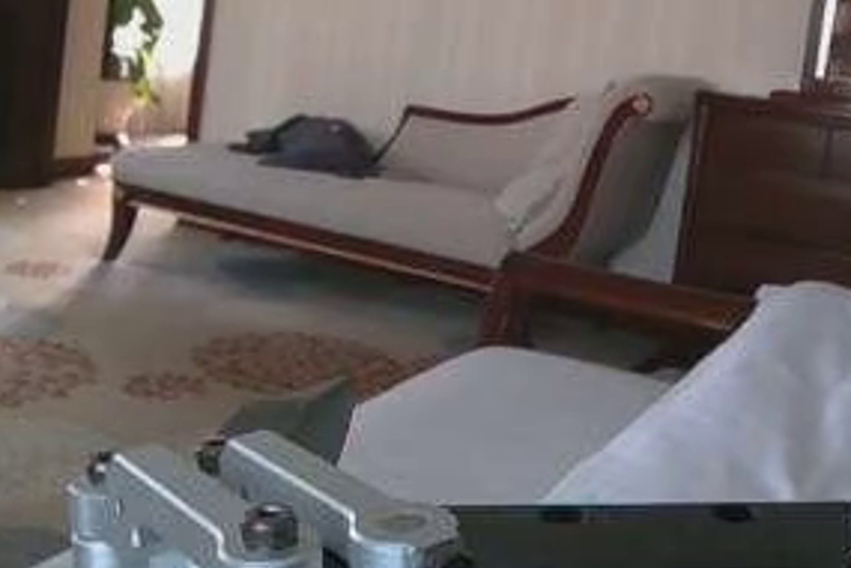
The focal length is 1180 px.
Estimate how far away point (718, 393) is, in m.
1.302
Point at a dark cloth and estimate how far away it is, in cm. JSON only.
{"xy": [306, 144], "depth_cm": 397.2}
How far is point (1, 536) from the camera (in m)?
2.015
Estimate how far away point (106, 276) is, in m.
3.661
